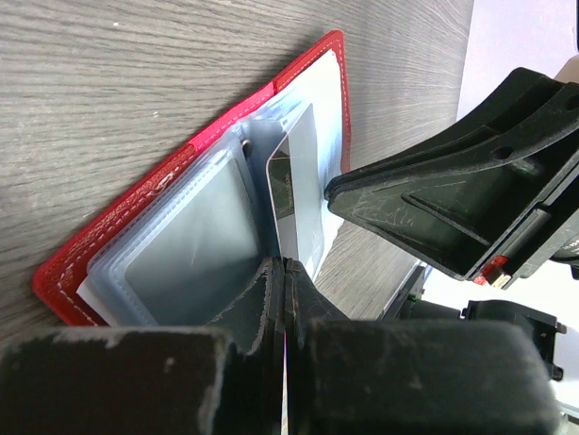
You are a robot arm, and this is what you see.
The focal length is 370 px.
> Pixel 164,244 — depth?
0.105 m
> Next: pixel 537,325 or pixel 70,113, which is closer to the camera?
pixel 70,113
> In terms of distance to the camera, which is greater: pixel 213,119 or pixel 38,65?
pixel 213,119
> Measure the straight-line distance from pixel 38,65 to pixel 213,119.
0.054 m
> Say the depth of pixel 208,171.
0.117 m
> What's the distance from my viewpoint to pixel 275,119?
0.133 m
